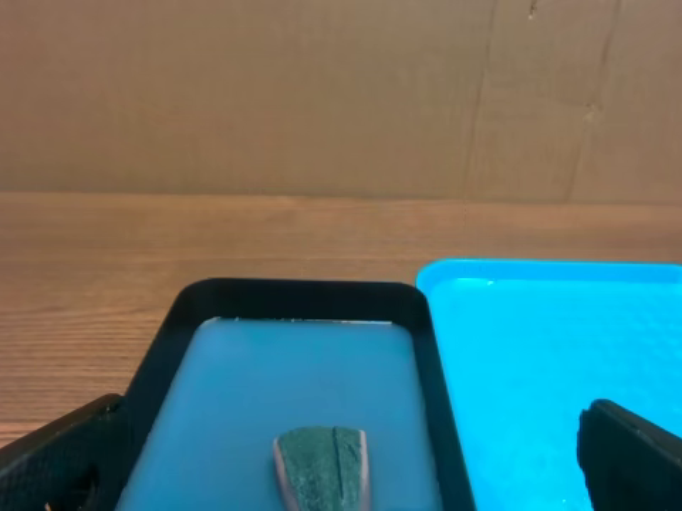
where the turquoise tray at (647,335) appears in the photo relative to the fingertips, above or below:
above
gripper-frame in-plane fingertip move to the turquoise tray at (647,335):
right 10in / down 6in
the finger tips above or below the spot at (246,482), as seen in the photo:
above
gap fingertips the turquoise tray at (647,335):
15in
